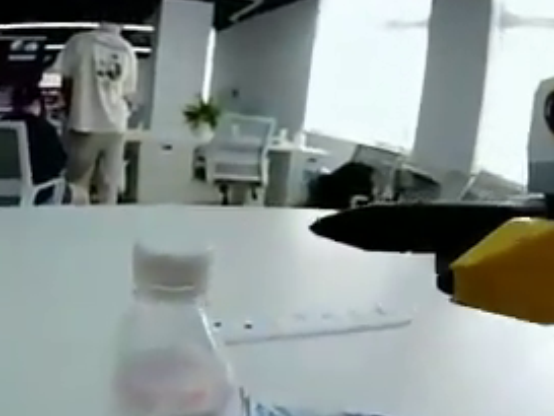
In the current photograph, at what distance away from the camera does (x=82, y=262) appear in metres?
0.575

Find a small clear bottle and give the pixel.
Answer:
(171, 396)

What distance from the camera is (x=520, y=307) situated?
3.47 inches

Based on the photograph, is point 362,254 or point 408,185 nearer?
point 362,254

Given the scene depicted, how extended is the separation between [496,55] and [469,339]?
2728 millimetres

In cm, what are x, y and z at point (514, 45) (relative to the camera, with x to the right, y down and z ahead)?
(162.5, -116.1, 246.1)

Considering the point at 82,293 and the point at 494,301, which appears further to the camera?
the point at 82,293

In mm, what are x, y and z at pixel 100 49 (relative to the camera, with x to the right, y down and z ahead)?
(-991, -977, 2272)

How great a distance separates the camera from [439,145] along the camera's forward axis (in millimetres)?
3061

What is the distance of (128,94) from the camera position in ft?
8.214

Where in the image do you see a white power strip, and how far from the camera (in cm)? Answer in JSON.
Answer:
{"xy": [311, 325], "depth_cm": 49.8}

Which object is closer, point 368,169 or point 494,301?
point 494,301

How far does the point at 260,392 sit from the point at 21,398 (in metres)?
0.210

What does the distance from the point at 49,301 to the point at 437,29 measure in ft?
11.085

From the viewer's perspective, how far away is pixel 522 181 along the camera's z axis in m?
2.447

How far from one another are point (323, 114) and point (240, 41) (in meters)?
2.526

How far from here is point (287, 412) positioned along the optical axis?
30.6cm

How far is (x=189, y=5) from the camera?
5.318 meters

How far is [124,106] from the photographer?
98.10 inches
